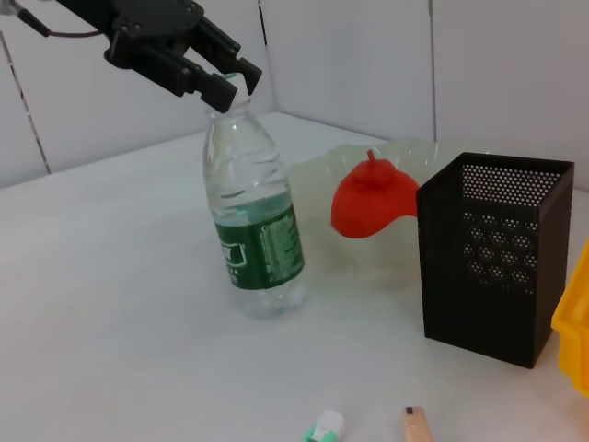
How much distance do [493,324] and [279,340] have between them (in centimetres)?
14.8

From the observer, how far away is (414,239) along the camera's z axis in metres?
0.434

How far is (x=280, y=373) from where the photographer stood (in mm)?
370

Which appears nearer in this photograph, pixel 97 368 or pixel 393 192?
pixel 97 368

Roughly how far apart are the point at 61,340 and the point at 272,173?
0.698 ft

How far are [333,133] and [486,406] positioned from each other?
0.591 meters

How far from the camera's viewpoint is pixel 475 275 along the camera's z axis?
339 millimetres

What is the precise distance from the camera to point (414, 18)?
26.28 inches

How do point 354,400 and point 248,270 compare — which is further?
point 248,270

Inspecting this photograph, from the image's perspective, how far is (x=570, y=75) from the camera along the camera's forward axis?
52.8cm

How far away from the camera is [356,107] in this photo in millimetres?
824

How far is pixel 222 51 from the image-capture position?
0.415m

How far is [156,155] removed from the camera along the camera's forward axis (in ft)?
2.874

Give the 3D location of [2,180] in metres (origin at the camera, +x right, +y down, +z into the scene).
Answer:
(-0.441, -0.061, 0.832)

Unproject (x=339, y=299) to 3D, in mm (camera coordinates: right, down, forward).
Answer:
(30, 61, 440)

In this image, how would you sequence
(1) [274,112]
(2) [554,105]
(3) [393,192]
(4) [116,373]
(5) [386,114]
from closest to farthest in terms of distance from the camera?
(4) [116,373], (3) [393,192], (2) [554,105], (5) [386,114], (1) [274,112]

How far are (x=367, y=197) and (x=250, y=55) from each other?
56.7cm

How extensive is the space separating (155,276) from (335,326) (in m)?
0.193

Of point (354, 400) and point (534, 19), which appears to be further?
point (534, 19)

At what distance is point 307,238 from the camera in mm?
520

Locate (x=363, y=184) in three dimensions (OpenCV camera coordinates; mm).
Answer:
(57, -34, 500)

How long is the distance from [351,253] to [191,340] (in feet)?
0.483

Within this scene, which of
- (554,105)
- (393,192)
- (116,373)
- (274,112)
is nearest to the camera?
(116,373)
